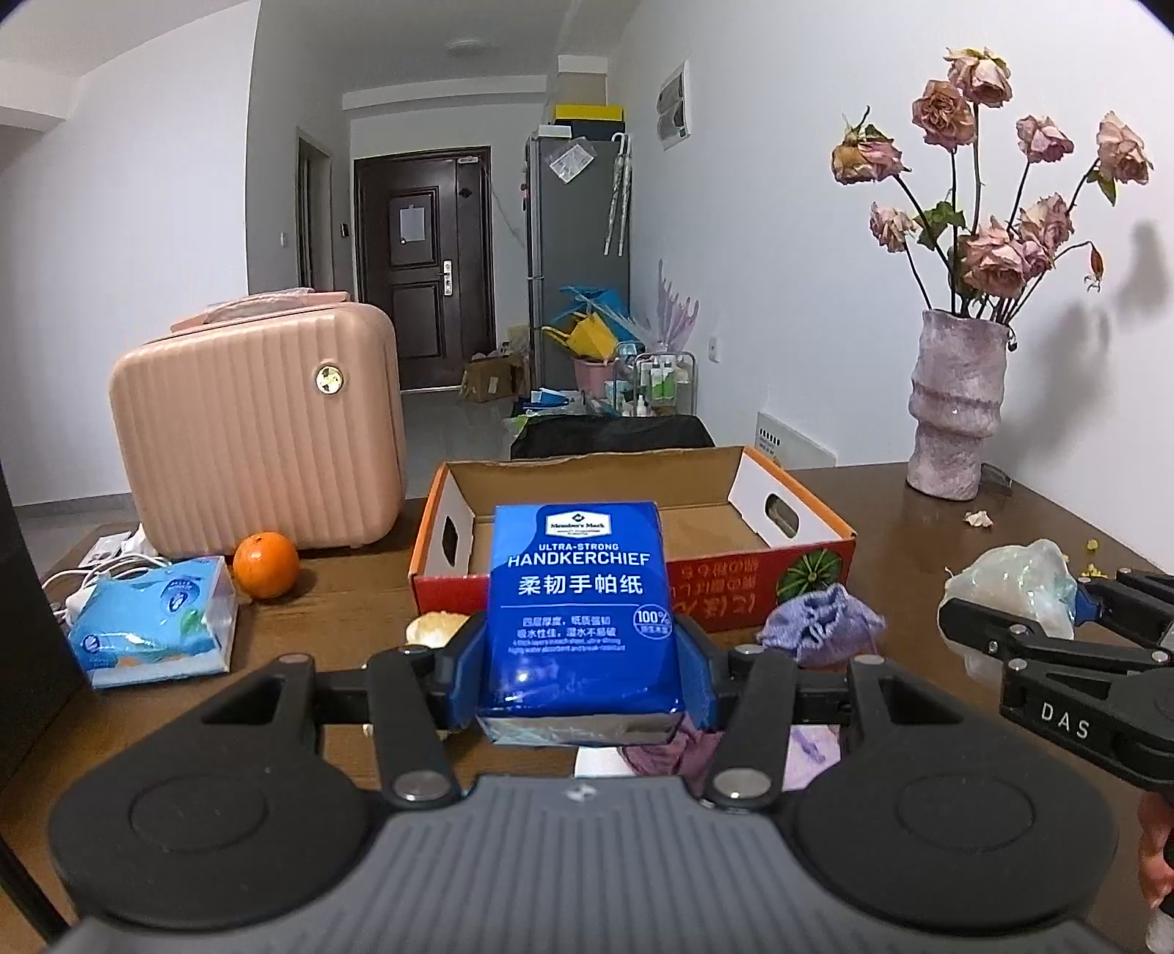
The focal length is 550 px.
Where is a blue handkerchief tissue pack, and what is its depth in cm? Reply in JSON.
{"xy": [580, 610], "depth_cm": 14.2}
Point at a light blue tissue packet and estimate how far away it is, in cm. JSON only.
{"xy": [158, 624], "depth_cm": 30.7}
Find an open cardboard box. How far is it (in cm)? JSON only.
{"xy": [800, 573], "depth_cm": 38.7}
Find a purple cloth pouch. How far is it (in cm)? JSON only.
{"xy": [826, 624], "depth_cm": 25.8}
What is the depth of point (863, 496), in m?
0.631
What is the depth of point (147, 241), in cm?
190.2
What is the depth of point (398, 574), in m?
0.482
